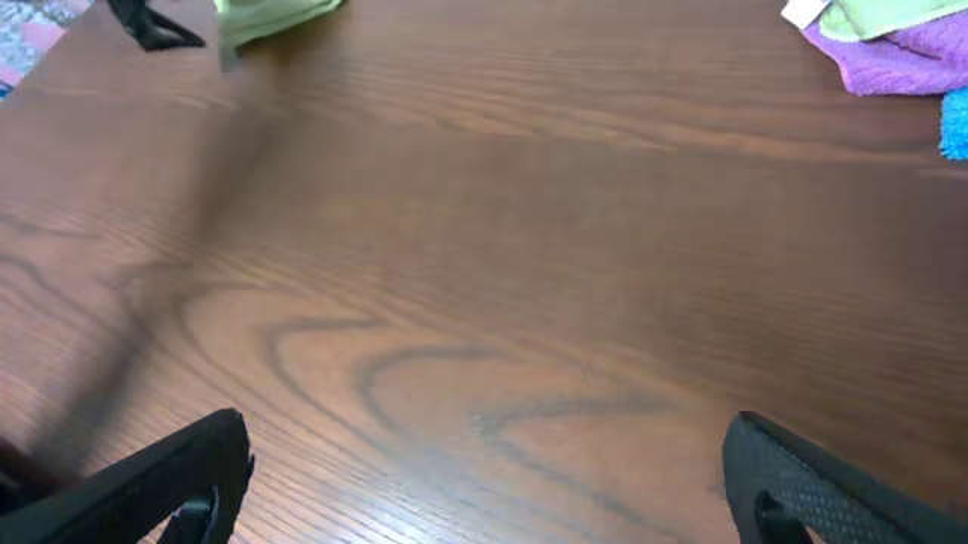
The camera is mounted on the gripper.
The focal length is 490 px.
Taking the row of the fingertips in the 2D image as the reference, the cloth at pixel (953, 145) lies above it.
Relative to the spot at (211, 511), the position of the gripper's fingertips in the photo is higher.
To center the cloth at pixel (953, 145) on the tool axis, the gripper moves 0.278m to the right and 0.019m up.
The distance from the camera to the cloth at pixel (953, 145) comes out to 0.287m.
